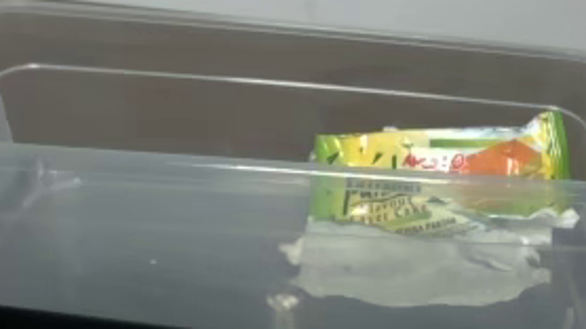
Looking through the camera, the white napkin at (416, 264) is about 27.0 centimeters away.
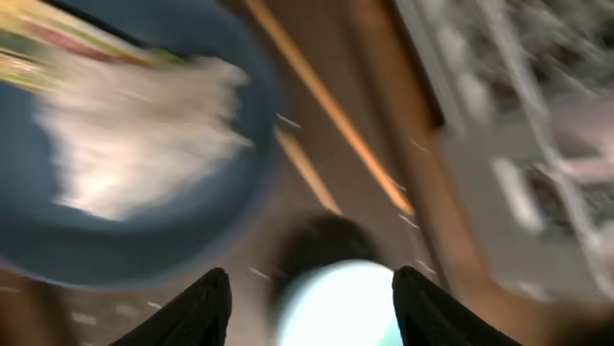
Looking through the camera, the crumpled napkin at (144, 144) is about 21.4 centimeters away.
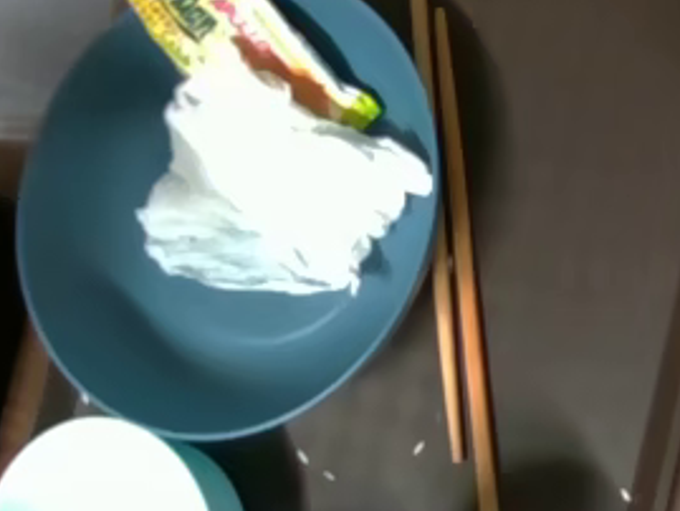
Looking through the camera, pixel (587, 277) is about 32.4 centimeters away.
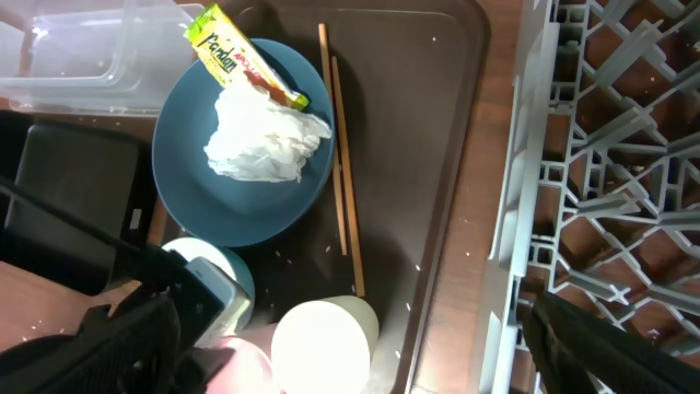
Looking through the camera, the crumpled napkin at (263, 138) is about 35.5 centimeters away.
